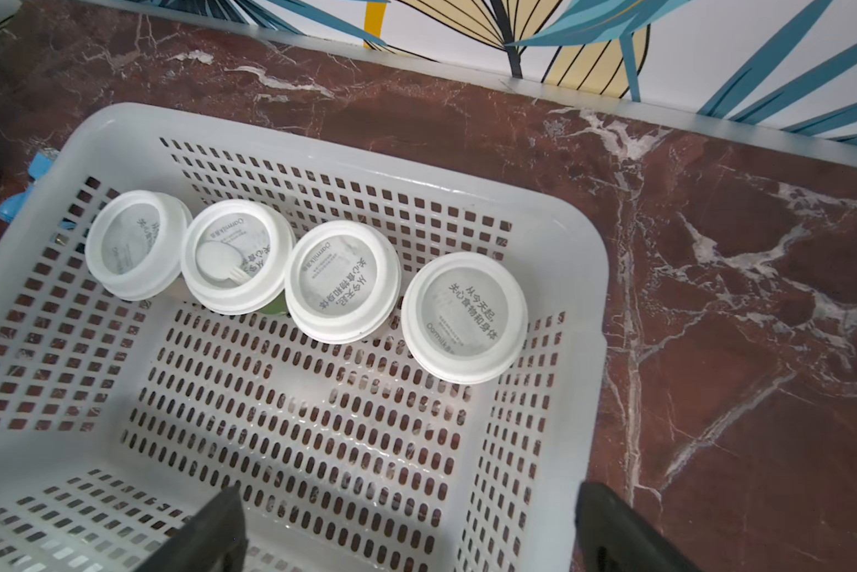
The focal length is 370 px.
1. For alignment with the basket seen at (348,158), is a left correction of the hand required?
yep
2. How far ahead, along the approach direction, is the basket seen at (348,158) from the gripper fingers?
approx. 16.3 cm
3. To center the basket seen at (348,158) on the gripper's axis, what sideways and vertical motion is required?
3.8 cm to the left, 5.4 cm up
